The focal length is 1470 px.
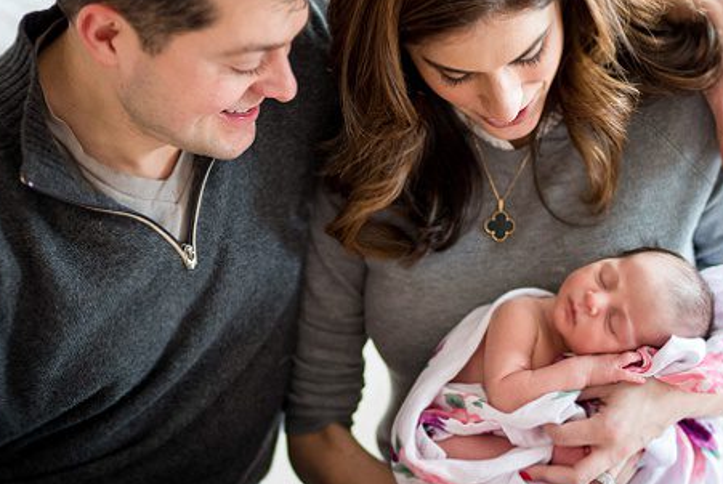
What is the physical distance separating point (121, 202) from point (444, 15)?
375 mm

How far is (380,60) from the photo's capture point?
1.45 m

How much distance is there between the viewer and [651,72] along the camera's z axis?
61.5 inches

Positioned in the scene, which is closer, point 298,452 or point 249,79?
point 249,79

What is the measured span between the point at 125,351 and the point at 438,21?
1.52 ft

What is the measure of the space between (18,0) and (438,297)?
110 cm

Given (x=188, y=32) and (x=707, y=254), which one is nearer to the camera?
(x=188, y=32)

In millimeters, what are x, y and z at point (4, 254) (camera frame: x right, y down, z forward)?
(-344, 12, 1413)

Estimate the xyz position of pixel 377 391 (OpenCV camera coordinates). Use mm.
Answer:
(25, 233, 2268)

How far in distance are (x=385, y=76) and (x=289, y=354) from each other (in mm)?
380

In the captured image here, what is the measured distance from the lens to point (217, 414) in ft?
5.33

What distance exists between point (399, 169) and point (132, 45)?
1.00ft

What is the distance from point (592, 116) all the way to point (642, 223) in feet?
0.45

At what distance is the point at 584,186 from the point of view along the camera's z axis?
1566 millimetres

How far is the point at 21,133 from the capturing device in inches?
56.1

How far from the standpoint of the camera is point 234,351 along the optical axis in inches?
63.1

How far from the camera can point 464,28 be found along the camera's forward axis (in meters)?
1.39

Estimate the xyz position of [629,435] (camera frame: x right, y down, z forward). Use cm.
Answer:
(27, 19, 147)

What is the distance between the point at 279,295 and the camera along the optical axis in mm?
1613

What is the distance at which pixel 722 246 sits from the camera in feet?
5.34
